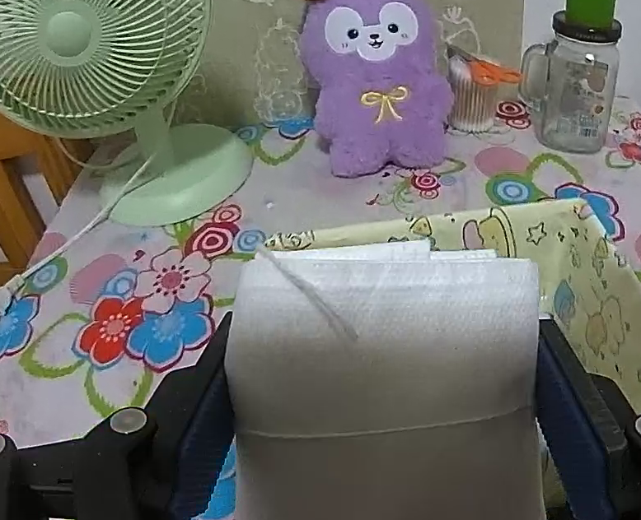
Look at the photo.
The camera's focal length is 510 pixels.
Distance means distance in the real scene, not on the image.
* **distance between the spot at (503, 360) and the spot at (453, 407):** 0.5 inches
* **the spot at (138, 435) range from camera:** 3.0 inches
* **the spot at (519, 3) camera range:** 19.6 inches
